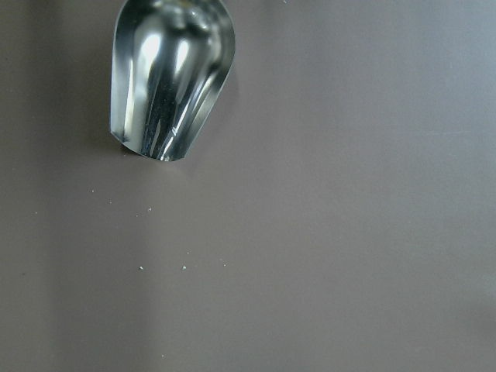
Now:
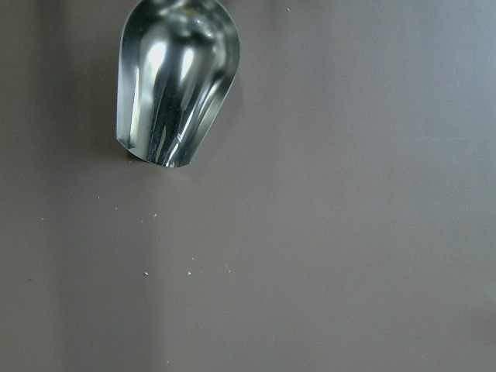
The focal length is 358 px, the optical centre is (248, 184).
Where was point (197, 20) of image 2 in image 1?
[192, 12]
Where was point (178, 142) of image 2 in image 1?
[173, 135]
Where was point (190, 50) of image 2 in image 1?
[185, 43]
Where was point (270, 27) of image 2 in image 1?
[266, 20]
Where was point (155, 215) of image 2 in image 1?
[150, 209]
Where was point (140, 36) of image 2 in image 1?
[134, 28]
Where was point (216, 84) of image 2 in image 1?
[211, 77]
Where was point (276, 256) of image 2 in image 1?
[271, 250]
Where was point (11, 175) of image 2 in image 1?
[4, 169]
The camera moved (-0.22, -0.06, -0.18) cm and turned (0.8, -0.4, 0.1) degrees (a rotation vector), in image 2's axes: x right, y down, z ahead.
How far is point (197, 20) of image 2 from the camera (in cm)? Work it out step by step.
Same point in image 1: (192, 12)
Lens distortion: small
With the camera's turn undone = (192, 12) rotated by (-0.8, 0.4, -0.1) degrees = (195, 18)
Disparity in x = 195 - 197 = -2 px, too small to triangulate
Estimated depth ≈ 29.8 cm
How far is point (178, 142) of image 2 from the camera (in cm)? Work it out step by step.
Same point in image 1: (173, 135)
Lens distortion: small
With the camera's turn undone = (173, 135) rotated by (-0.8, 0.4, -0.1) degrees = (176, 140)
Disparity in x = 176 - 178 = -2 px, too small to triangulate
Estimated depth ≈ 31.3 cm
